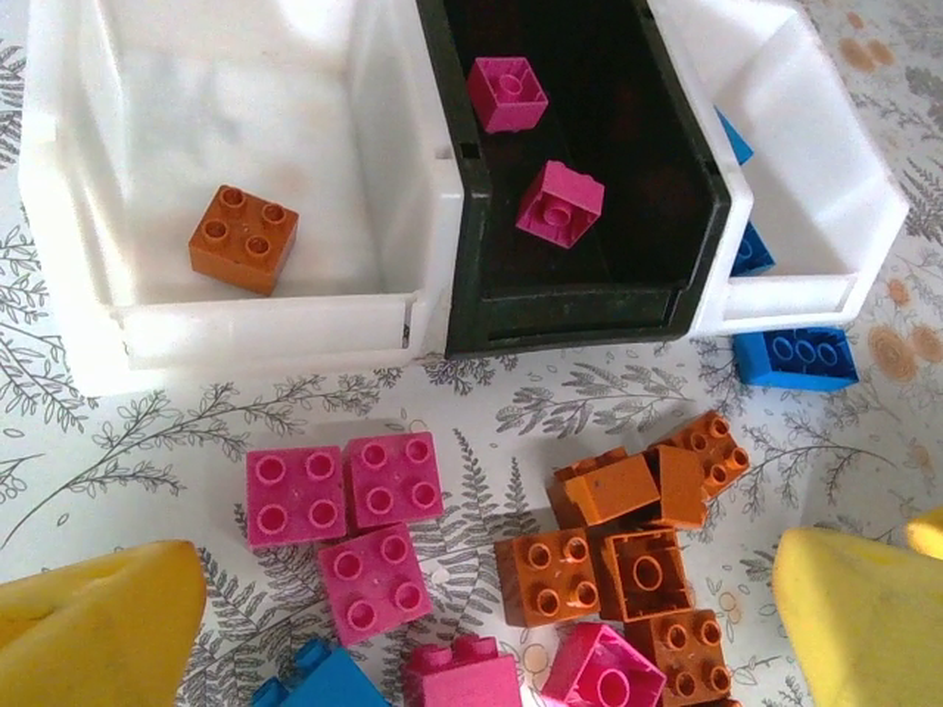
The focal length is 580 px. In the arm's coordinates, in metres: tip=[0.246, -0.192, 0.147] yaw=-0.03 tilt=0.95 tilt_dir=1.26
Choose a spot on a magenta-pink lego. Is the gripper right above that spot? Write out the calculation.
Magenta-pink lego: at (292, 485)
Where the gripper would land: (363, 596)
Offset right in the picture ≈ -0.027 m
Offset up in the picture ≈ 0.035 m
Picture right, in the arm's axes = (cos(yaw), sin(yaw)) = (cos(-0.03), sin(-0.03)) = (1.000, -0.030)
Picture up, in the arm's axes = (-sin(yaw), cos(yaw)) = (0.030, 1.000)
Move = offset right × picture right + offset up × picture up = -0.027 × (1.000, -0.030) + 0.035 × (0.030, 1.000) = (-0.026, 0.036) m
New position = tip + move = (0.246, -0.192) + (-0.026, 0.036) = (0.220, -0.156) m
Length of the move = √((-0.026)² + 0.036²) = 0.044 m
Lined up (within 0.02 m)? 0.044 ≥ 0.02, so no
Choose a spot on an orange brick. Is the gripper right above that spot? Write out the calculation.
Orange brick: at (243, 236)
Where the gripper would land: (363, 596)
Offset right in the picture ≈ -0.057 m
Offset up in the picture ≈ 0.127 m
Picture right, in the arm's axes = (cos(yaw), sin(yaw)) = (cos(-0.03), sin(-0.03)) = (1.000, -0.030)
Picture up, in the arm's axes = (-sin(yaw), cos(yaw)) = (0.030, 1.000)
Move = offset right × picture right + offset up × picture up = -0.057 × (1.000, -0.030) + 0.127 × (0.030, 1.000) = (-0.053, 0.129) m
New position = tip + move = (0.246, -0.192) + (-0.053, 0.129) = (0.193, -0.063) m
Length of the move = √((-0.053)² + 0.129²) = 0.139 m
Lined up (within 0.02 m)? 0.139 ≥ 0.02, so no
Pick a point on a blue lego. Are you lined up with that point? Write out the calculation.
Blue lego: at (797, 360)
Where the gripper would land: (363, 596)
Offset right in the picture ≈ 0.219 m
Offset up in the picture ≈ 0.117 m
Picture right, in the arm's axes = (cos(yaw), sin(yaw)) = (cos(-0.03), sin(-0.03)) = (1.000, -0.030)
Picture up, in the arm's axes = (-sin(yaw), cos(yaw)) = (0.030, 1.000)
Move = offset right × picture right + offset up × picture up = 0.219 × (1.000, -0.030) + 0.117 × (0.030, 1.000) = (0.223, 0.110) m
New position = tip + move = (0.246, -0.192) + (0.223, 0.110) = (0.469, -0.082) m
Length of the move = √(0.223² + 0.110²) = 0.249 m
Lined up (within 0.02 m)? 0.249 ≥ 0.02, so no
